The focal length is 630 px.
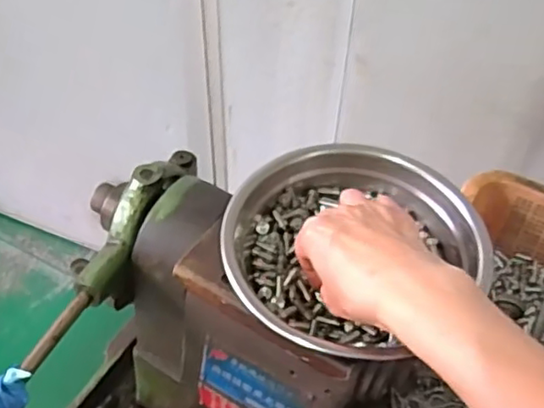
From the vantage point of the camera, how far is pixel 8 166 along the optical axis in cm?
171.0

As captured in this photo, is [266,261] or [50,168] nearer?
[266,261]

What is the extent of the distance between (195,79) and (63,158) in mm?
782

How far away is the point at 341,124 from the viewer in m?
0.95

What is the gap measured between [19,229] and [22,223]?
3.2 cm

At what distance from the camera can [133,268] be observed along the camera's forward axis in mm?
544

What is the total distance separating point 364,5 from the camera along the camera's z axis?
80.5 centimetres

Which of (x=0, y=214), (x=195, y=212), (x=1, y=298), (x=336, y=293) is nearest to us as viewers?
(x=336, y=293)

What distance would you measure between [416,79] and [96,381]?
0.55 m

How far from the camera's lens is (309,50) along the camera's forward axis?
0.91m

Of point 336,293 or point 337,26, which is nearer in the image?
point 336,293

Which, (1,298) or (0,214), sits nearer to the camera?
(1,298)

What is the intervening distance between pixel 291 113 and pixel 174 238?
534mm

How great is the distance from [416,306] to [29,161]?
62.31 inches

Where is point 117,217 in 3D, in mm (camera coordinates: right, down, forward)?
(-133, 12, 535)

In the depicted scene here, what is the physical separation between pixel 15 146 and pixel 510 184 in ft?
4.42

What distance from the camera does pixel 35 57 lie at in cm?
155.5

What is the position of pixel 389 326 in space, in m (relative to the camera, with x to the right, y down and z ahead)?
(0.059, 0.062, 0.322)

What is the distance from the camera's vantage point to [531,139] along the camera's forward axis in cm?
82.7

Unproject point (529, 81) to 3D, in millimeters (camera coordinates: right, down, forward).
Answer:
(317, -151, 799)

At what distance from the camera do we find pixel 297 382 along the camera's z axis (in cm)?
49.3

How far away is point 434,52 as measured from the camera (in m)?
0.82

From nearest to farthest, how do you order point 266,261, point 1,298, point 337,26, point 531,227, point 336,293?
point 336,293 < point 266,261 < point 531,227 < point 337,26 < point 1,298
